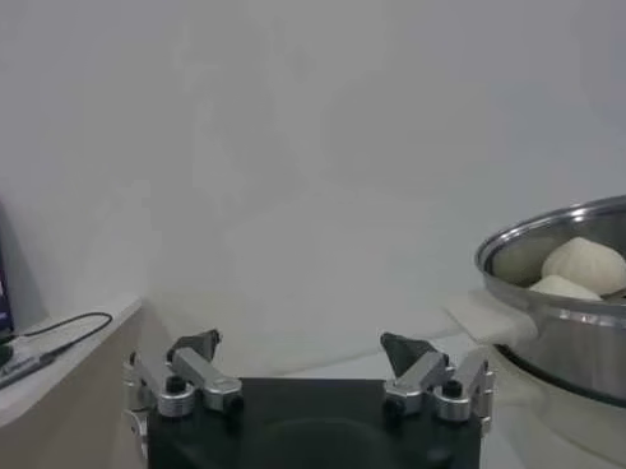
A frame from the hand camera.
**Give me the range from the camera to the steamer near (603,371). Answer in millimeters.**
around 292 millimeters

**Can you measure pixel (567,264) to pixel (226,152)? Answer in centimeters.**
around 50.4 centimeters

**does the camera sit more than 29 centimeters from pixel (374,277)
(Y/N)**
Y

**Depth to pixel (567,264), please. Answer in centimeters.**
around 44.3 centimeters

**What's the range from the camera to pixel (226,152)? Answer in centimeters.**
around 69.1 centimeters

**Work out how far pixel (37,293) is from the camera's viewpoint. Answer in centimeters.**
around 73.8 centimeters

